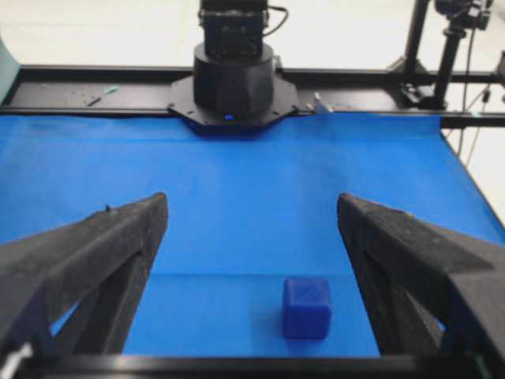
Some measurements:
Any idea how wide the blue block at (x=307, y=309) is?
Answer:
Approximately 39 mm.
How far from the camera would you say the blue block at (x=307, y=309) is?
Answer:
414 mm or so.
